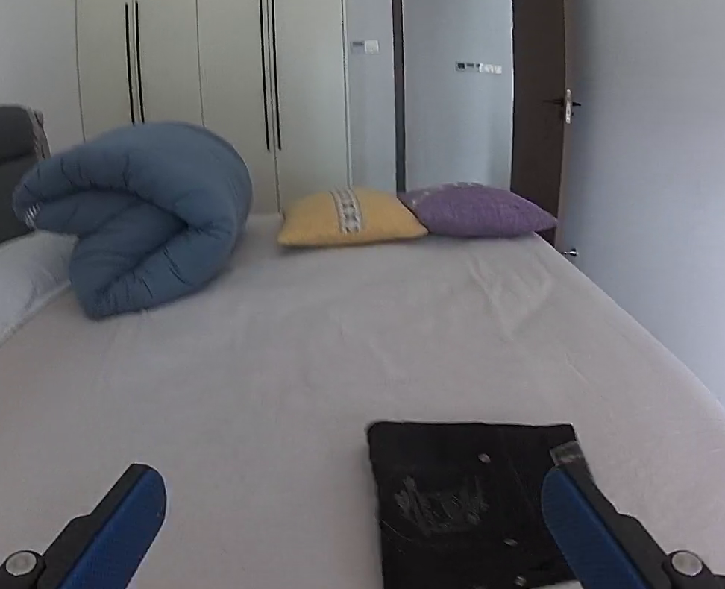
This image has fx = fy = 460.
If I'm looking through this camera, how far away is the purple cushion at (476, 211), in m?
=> 1.243 meters.
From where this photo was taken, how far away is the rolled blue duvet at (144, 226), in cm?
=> 97.5 centimeters.
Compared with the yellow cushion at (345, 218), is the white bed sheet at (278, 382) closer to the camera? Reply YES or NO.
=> YES.
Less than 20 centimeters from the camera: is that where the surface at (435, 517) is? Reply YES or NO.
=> NO.
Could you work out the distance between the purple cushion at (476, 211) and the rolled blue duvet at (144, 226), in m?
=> 0.867 meters.
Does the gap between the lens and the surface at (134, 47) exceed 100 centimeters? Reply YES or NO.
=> YES.
